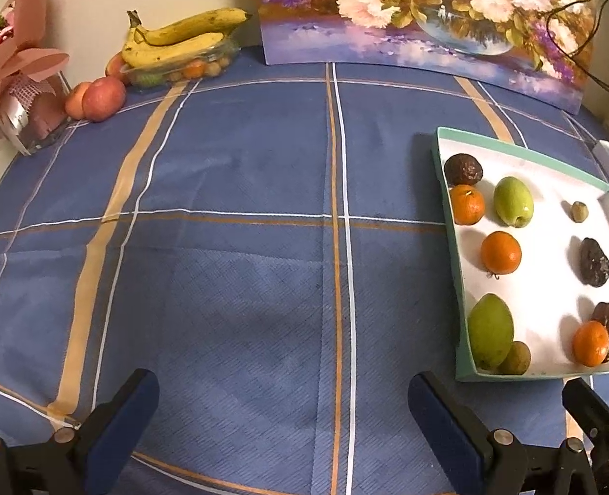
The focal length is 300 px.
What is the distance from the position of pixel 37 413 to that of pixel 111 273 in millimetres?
159

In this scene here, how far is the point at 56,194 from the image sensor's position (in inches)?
11.67

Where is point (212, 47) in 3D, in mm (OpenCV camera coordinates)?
(-125, -296, 353)

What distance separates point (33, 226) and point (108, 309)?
0.21 meters

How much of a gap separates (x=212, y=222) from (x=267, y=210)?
0.160 feet

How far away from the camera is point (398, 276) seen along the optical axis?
21.9 centimetres

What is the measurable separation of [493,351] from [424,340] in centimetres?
5.2

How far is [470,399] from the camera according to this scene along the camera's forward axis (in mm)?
168

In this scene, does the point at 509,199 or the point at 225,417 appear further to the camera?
the point at 509,199

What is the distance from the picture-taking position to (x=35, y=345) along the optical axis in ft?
0.64

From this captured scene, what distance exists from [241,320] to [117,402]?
139 millimetres

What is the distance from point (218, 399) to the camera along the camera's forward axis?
0.18 metres

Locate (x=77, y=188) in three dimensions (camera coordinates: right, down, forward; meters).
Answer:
(-0.281, -0.084, 0.294)

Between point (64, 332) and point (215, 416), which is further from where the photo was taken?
point (64, 332)

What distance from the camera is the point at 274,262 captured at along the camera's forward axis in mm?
228

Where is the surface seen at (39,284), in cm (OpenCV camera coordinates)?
(-28.3, 3.0, 22.8)

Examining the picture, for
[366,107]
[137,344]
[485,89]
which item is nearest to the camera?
[137,344]

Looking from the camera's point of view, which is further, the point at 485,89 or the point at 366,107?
the point at 485,89

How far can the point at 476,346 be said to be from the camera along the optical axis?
161mm

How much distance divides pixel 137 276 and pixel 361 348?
19.1 cm

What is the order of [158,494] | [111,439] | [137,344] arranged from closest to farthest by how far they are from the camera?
1. [111,439]
2. [158,494]
3. [137,344]

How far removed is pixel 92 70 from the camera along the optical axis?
1.404 ft

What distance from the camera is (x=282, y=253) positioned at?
0.761 ft
